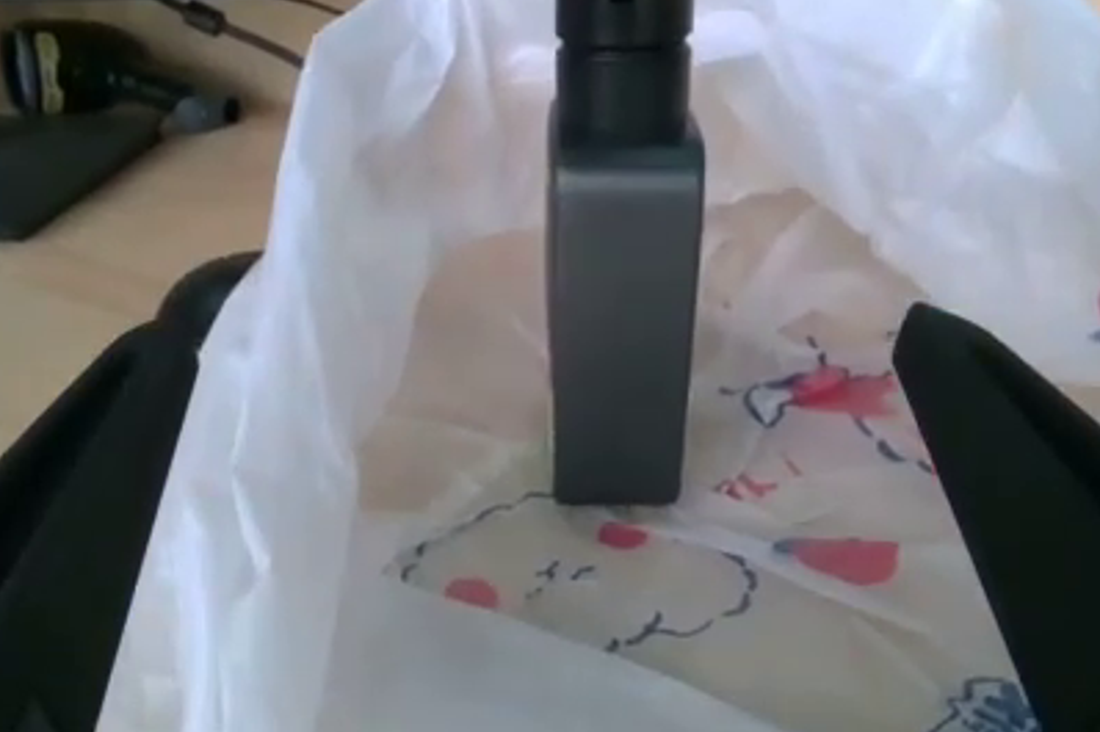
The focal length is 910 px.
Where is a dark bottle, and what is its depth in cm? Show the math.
Position in the image: (628, 150)
Opposite edges: (548, 230), (700, 230)
Size in the image = 700 - 548 = 152 px
True size ≈ 3.8 cm
Depth = focal length × true size / size in the image = 910 × 3.8 / 152 = 22.8 cm
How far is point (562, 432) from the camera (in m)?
0.27
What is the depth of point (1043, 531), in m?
0.09
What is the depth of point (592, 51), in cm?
21.9
